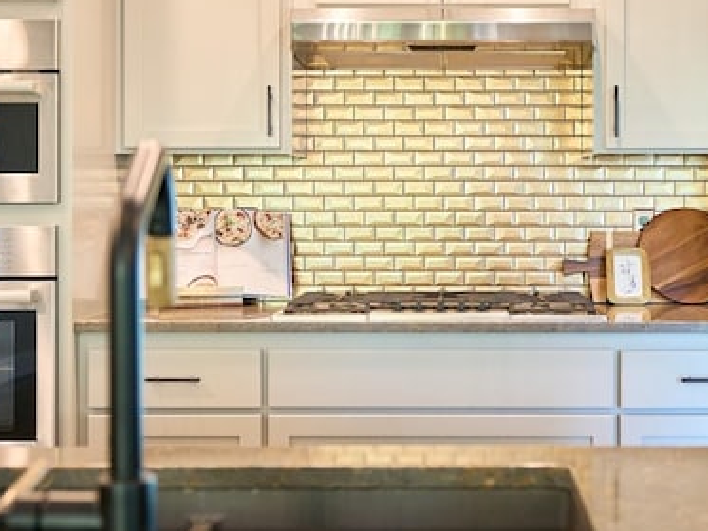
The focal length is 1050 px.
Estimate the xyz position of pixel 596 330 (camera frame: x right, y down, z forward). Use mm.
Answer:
(620, 167, 2664)

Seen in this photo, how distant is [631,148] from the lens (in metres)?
2.98

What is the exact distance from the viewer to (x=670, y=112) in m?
2.97

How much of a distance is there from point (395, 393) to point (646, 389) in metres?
0.64

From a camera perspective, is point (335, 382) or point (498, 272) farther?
point (498, 272)

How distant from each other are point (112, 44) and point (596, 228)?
5.14 ft

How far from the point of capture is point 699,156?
3245mm

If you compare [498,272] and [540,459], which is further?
[498,272]

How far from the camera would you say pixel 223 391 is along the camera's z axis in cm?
273

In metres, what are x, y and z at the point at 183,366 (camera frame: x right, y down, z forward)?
(-0.44, 0.26, 2.73)

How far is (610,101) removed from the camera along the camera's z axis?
2.98 m

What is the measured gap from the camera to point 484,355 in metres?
2.69

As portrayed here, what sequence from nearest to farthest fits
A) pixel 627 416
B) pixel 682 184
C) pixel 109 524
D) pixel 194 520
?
pixel 109 524 < pixel 194 520 < pixel 627 416 < pixel 682 184

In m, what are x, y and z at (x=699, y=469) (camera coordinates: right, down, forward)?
(0.42, 0.25, 1.28)

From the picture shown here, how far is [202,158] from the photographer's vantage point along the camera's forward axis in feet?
10.8

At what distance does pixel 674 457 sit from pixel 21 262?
188 centimetres

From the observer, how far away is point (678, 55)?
295cm

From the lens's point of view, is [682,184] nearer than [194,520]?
No

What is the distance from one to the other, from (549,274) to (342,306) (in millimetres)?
747

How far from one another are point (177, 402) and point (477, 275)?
1.08 metres

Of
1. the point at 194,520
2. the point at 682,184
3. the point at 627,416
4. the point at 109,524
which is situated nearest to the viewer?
the point at 109,524

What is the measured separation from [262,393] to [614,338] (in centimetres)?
91

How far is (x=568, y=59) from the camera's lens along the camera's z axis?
3.13 meters
